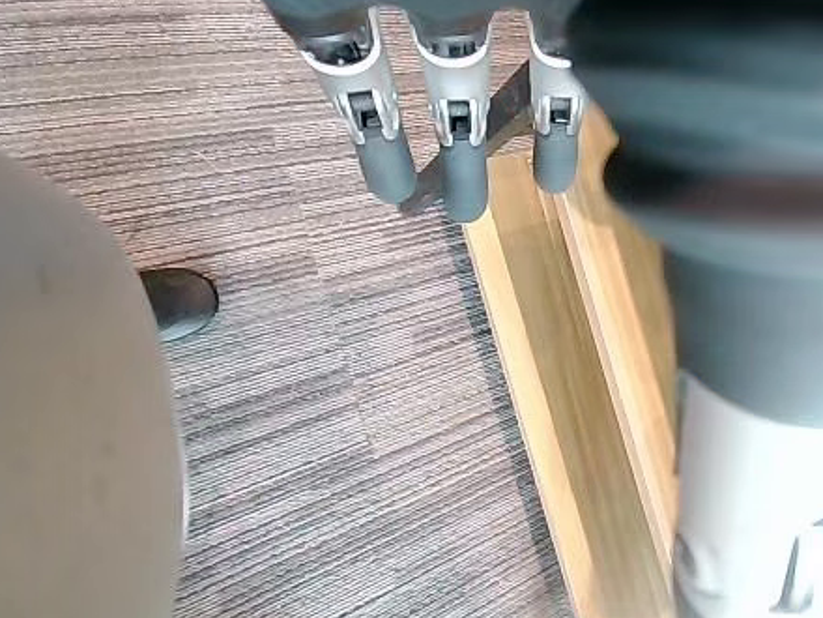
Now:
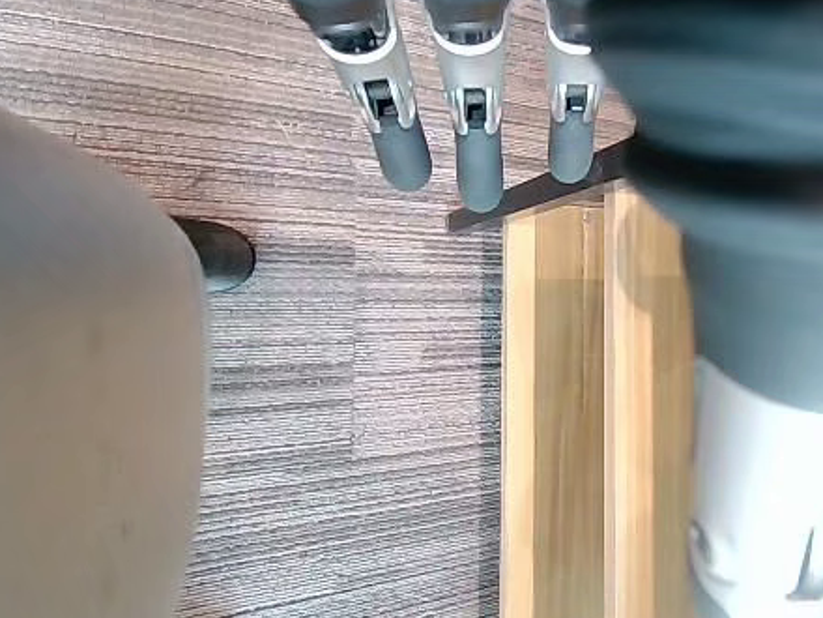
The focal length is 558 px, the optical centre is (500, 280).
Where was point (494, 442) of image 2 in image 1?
[508, 404]
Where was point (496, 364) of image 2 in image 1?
[487, 330]
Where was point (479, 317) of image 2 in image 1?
[458, 289]
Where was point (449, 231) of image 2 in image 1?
[404, 214]
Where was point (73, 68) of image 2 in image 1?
out of view
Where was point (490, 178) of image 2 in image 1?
moved
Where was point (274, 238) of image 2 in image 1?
[229, 268]
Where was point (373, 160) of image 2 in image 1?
[305, 163]
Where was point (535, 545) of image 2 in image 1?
[572, 487]
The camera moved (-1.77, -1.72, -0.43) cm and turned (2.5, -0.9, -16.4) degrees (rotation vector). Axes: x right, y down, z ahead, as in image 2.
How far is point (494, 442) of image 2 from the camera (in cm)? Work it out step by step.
In image 1: (508, 404)
Lens distortion: small
Corrected for the turn = (508, 404) rotated by (-2.5, 0.9, 16.4) degrees = (478, 428)
Disparity in x = 478 - 494 = -16 px
Pixels from centre = 478 - 500 = -22 px
Depth = (focal length * move right - pixels from centre * move ahead) / disparity = (558 * (-1.77) - (-22) * (-0.43)) / (-16) = (-987.66 - 9.46) / (-16) = -997.12 / (-16) = 62.3 cm
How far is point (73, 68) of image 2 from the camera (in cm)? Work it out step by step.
In image 1: out of view, so can't triangulate
Depth by eye: about 45.4 cm
